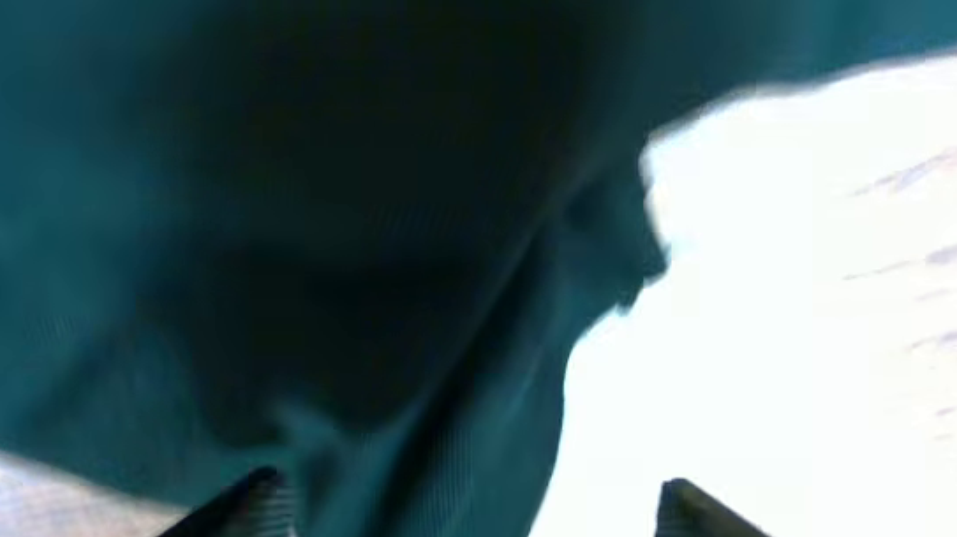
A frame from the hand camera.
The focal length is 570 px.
the clothes seen at 263,208 L/R: left
TCP to the clothes seen at 263,208 along tool axis: 29 millimetres
Aim at the clothes seen at 263,208 image vertical direction: up
